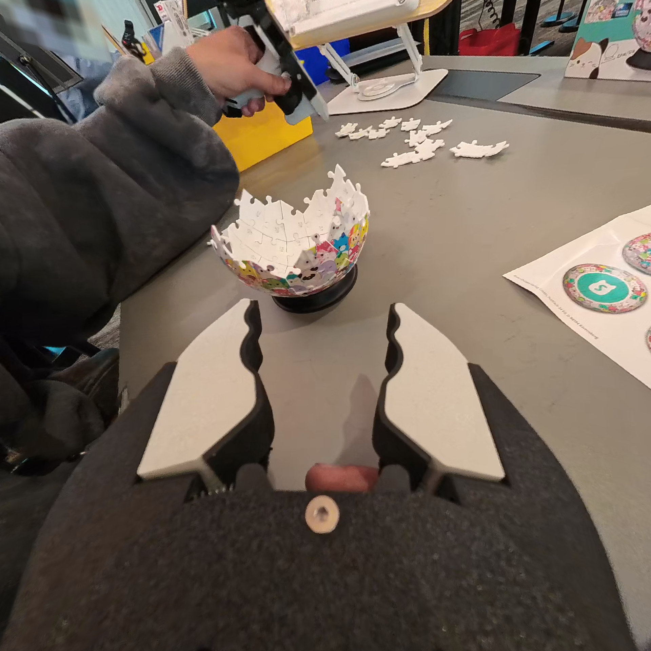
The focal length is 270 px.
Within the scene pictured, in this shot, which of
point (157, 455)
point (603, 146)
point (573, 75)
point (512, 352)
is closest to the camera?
point (157, 455)

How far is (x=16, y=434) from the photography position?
217 mm

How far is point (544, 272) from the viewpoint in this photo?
211 mm

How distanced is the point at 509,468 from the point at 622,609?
0.023m

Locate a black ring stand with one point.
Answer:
(317,299)

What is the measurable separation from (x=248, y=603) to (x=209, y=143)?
0.427m

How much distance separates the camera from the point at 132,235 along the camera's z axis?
0.333 metres

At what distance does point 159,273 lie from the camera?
37.0 centimetres

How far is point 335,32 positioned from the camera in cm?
43.1

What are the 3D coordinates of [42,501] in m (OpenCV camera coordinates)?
(-0.210, 0.131, 0.203)

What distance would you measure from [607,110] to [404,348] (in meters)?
0.451

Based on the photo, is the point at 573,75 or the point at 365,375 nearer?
the point at 365,375

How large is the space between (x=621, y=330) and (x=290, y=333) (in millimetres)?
230

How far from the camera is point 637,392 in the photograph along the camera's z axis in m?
0.152

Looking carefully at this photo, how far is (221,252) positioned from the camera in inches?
7.82

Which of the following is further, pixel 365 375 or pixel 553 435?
pixel 365 375

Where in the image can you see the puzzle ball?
[292,243]

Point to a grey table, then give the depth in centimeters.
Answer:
(458, 246), 25.3 centimeters

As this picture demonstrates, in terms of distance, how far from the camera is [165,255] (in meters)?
0.363

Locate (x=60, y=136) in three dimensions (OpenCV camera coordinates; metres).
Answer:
(-0.270, -0.193, 0.278)
